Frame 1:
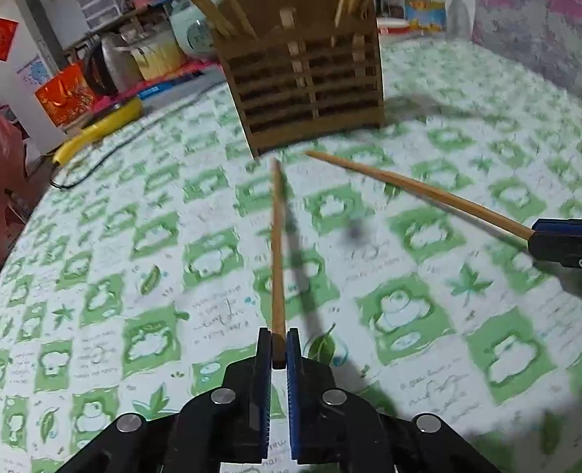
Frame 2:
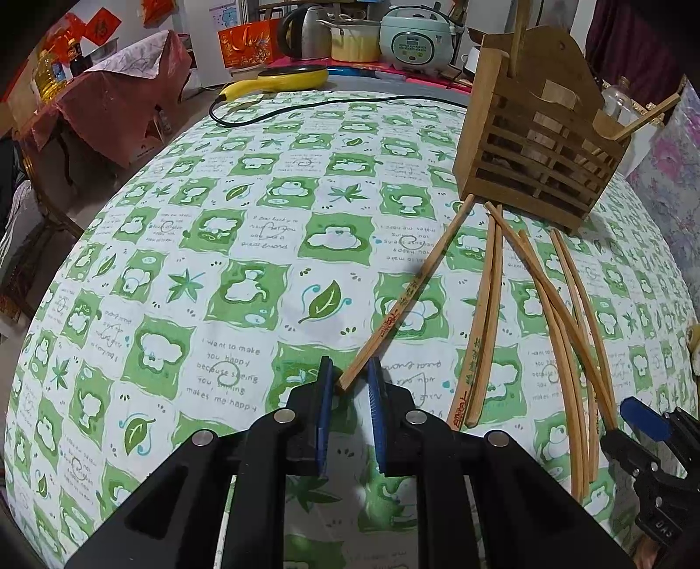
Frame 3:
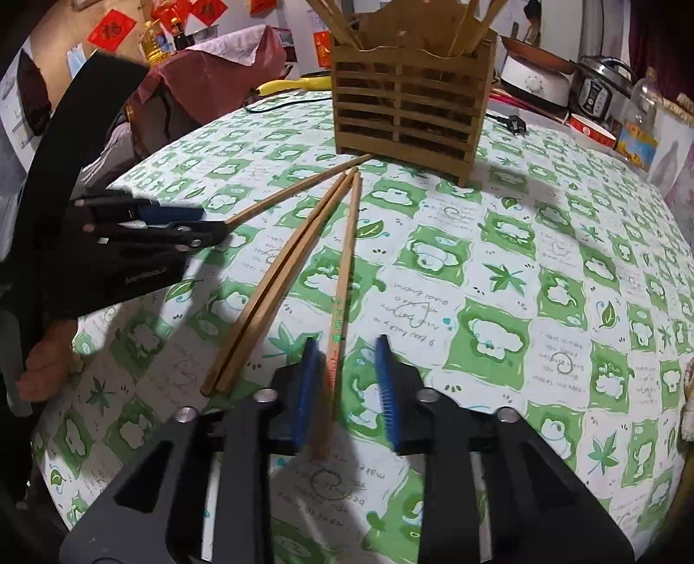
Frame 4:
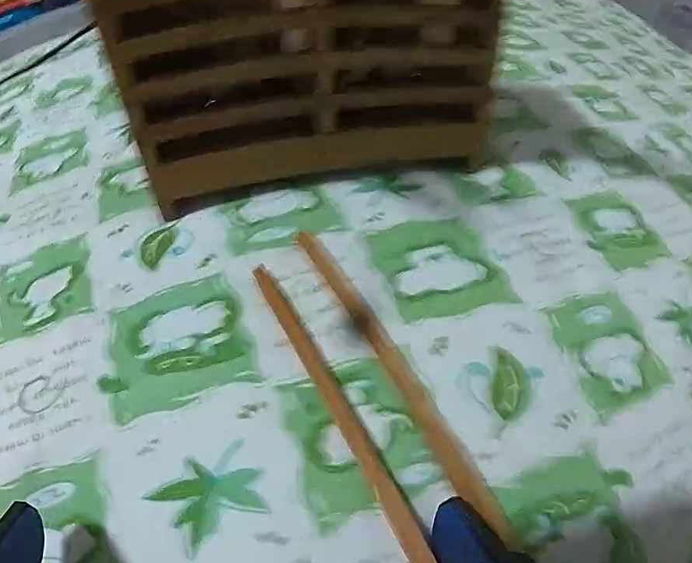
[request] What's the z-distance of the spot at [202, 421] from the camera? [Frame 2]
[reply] About 4.1in
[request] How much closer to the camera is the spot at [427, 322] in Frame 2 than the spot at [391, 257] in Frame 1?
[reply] 1.2in
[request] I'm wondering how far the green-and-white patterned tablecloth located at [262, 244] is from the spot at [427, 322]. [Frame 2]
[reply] About 4.5in
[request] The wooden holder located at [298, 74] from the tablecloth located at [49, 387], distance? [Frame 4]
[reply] About 5.2in
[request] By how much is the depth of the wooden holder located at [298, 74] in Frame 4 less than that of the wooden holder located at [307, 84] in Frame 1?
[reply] 3.7in
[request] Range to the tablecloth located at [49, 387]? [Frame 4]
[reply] About 4.9in
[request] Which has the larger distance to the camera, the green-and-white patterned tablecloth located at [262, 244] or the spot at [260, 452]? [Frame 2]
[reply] The green-and-white patterned tablecloth located at [262, 244]
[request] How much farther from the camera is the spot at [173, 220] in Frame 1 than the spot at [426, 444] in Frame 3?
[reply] 7.0in
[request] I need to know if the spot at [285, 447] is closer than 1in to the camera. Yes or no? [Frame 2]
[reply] No
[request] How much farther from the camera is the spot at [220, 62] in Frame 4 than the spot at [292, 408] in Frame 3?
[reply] 2.7in
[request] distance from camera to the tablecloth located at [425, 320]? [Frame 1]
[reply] About 5.6in
